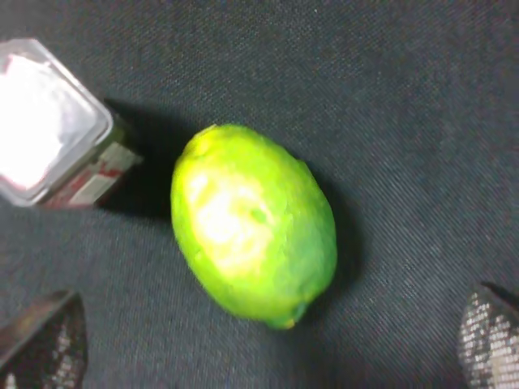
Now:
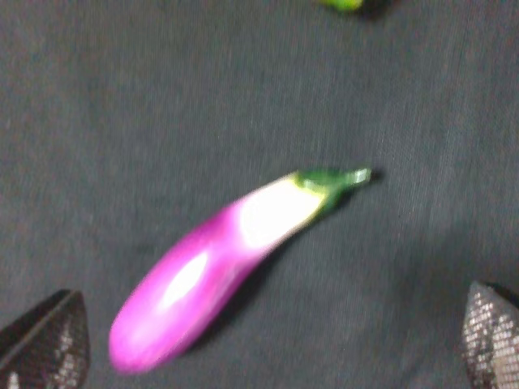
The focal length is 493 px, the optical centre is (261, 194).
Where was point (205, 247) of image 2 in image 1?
out of view
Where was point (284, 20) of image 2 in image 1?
[201, 318]
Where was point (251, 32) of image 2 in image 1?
[159, 331]
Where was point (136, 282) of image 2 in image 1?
out of view
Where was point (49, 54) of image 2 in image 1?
out of view
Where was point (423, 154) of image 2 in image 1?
out of view
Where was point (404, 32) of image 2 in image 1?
[347, 335]
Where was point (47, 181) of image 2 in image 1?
out of view
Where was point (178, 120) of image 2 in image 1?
out of view
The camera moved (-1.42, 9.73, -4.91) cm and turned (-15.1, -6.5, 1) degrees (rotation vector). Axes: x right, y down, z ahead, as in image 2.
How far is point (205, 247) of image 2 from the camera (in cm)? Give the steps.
Match in image 1: out of view, so can't triangulate
Estimated depth ≈ 28.7 cm
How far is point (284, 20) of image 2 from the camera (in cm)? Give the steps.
Match in image 1: (201, 318)
Lens distortion: small
Without the rotation = (201, 318) rotated by (15.1, 6.5, -1) degrees = (259, 186)
Parallax in y = 186 − 20 = 166 px
Pixels from centre = 186 − 194 = -8 px
Depth = (focal length × move down − pixels from centre × move ahead) ÷ parallax = (493 × 9.73 − (-8) × (-4.91)) ÷ 166 = (4796.89 − 39.28) ÷ 166 = 4757.61 ÷ 166 = 28.7 cm
